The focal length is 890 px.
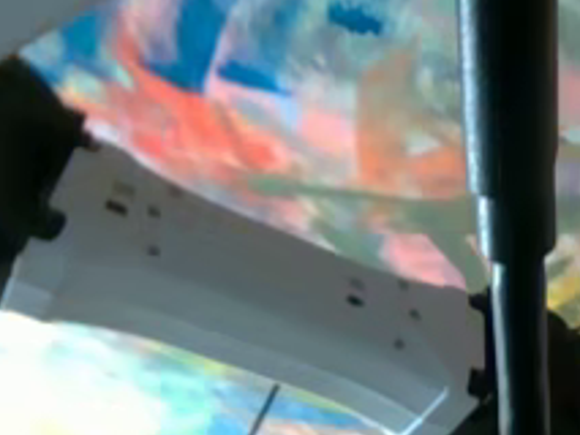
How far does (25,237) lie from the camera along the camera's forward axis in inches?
13.65

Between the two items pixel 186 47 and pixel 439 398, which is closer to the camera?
pixel 439 398

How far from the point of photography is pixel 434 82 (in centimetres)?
102.3

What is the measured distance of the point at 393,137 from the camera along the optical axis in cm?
110.2

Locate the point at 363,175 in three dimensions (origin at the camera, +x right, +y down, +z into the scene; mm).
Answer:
(99, -55, 1165)

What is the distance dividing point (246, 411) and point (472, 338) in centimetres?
137.2

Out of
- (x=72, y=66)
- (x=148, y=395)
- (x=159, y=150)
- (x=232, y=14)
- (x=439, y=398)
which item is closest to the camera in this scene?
(x=439, y=398)

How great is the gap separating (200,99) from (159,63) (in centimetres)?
6.5

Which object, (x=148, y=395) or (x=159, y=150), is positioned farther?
(x=148, y=395)

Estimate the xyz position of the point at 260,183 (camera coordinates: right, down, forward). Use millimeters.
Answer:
(-34, -46, 1213)

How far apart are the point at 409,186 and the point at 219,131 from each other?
250 millimetres

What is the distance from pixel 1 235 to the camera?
0.341 m

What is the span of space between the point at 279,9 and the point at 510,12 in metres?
0.934

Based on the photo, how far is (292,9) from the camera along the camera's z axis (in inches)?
38.72

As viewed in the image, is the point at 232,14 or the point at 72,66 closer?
the point at 232,14

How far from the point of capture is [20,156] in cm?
35.8

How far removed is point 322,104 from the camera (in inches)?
42.58

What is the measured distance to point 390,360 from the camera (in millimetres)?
384

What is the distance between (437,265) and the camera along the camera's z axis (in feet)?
4.160

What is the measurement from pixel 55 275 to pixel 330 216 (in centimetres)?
90.0

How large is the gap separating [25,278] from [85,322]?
0.030m

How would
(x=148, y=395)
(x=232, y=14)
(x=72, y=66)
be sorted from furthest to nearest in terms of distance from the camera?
1. (x=148, y=395)
2. (x=72, y=66)
3. (x=232, y=14)

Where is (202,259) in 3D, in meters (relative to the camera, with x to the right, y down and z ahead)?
(-0.032, 0.017, 0.371)
